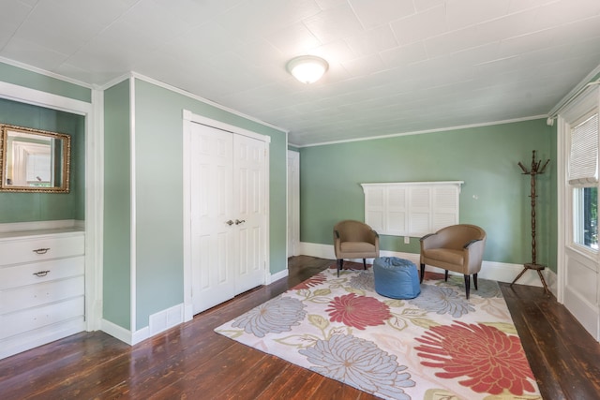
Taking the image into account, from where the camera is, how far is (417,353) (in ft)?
7.04

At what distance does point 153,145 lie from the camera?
2486mm

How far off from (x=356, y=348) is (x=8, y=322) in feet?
9.26

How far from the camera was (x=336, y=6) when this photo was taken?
1531 millimetres

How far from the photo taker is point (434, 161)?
14.3 feet

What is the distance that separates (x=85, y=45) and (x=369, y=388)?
3077 millimetres

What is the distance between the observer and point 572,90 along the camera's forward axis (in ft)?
9.04

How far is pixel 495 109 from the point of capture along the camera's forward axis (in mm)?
3350

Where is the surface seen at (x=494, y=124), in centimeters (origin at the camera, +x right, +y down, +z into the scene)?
(286, -112, 394)

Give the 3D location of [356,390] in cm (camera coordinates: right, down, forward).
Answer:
(37, 125, 176)

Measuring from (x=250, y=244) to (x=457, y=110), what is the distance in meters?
3.21

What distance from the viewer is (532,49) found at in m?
1.98

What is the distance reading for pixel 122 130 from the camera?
7.85 ft

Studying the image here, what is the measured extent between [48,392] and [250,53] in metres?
2.72

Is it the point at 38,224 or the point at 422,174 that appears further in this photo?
the point at 422,174

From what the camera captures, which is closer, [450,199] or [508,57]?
[508,57]

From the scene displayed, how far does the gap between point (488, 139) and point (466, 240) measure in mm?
1562

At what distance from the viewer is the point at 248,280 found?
3.63 meters

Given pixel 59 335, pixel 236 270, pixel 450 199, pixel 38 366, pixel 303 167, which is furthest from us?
pixel 303 167

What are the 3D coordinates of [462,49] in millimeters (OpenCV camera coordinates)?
(1206, -1120, 1983)

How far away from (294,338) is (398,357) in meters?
0.87

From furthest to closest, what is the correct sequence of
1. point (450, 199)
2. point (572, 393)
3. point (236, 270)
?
point (450, 199), point (236, 270), point (572, 393)

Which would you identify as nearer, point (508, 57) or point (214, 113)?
point (508, 57)
